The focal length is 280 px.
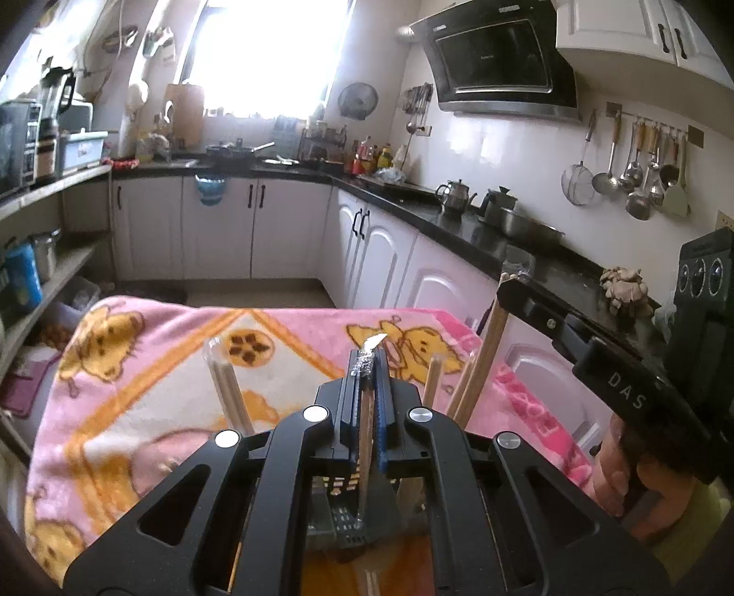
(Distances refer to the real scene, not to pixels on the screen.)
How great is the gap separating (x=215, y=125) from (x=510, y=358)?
207.2cm

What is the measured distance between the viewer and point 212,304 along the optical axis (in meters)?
1.38

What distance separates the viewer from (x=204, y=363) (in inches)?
14.25

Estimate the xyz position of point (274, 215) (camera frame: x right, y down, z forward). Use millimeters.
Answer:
(-499, -420, 1445)

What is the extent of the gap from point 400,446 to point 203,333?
450mm

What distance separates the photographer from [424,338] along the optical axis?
1.846ft

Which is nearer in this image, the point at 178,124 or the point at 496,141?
the point at 496,141

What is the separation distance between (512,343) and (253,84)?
2.15 m

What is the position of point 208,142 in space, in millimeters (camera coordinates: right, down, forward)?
(-1068, -1019, 1505)

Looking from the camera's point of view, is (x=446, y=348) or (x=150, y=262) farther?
(x=150, y=262)

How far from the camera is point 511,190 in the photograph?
1.10m

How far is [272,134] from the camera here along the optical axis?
5.480 feet

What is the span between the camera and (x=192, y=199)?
3.932ft

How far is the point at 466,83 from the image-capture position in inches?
43.62

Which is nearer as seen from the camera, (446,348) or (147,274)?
(446,348)

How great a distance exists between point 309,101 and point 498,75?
136.0 centimetres

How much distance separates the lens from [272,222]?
1463 millimetres
